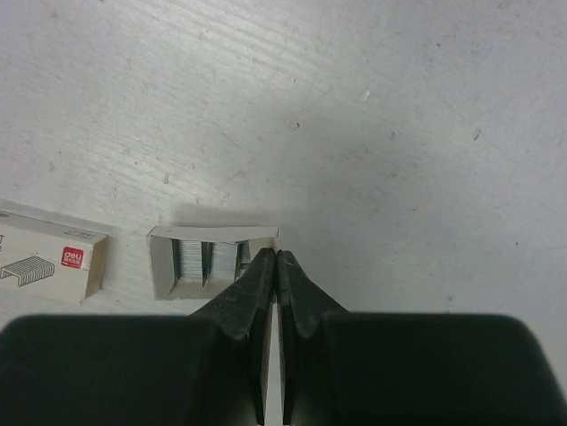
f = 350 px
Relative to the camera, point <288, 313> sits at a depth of 83 mm.
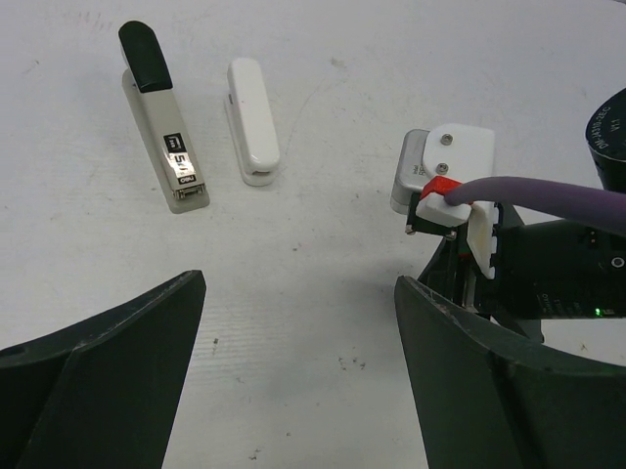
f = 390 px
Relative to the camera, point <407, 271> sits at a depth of 346 mm.
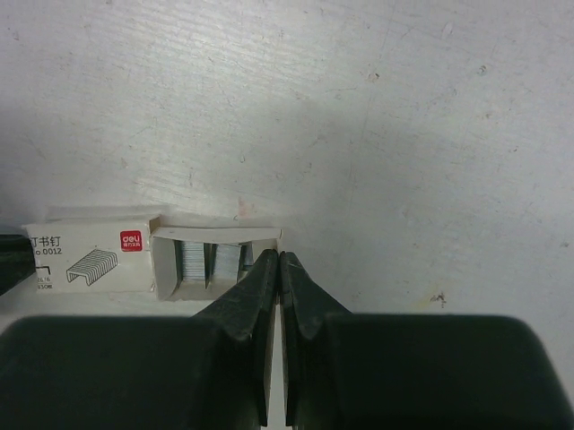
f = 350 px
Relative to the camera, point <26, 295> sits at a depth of 167 mm.
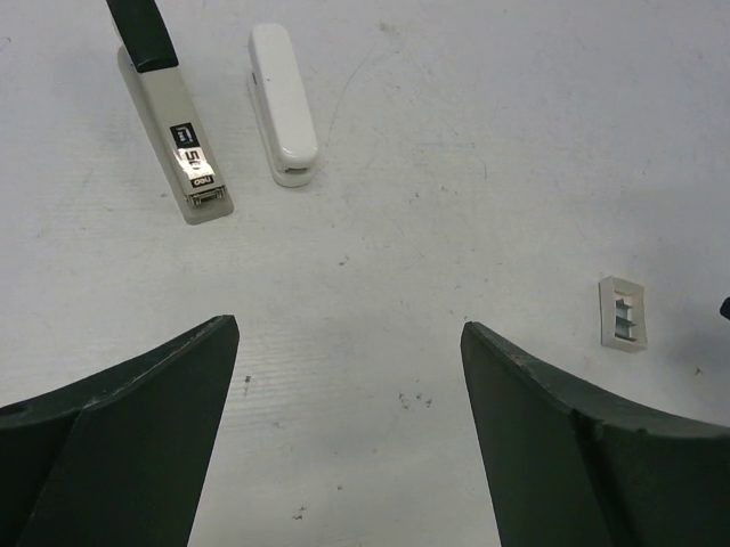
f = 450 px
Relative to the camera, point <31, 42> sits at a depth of 310 mm.
